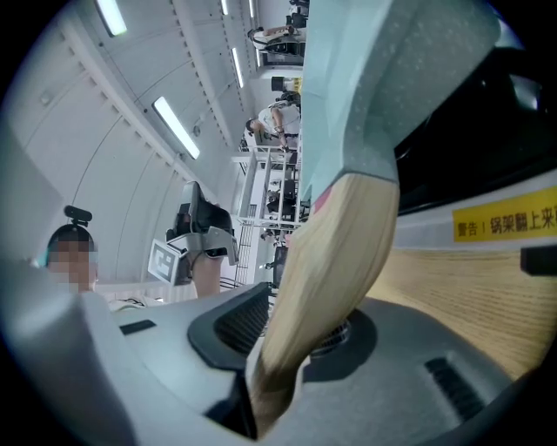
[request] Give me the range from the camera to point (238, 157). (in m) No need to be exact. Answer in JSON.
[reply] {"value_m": 3.65}
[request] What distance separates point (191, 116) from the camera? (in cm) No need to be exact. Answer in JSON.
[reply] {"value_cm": 199}
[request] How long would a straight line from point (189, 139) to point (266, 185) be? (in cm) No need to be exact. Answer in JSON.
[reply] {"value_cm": 199}
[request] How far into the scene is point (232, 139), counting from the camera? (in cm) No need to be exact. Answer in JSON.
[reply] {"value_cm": 394}
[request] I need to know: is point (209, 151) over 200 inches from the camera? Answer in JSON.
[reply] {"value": false}
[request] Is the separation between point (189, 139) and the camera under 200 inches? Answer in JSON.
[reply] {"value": true}
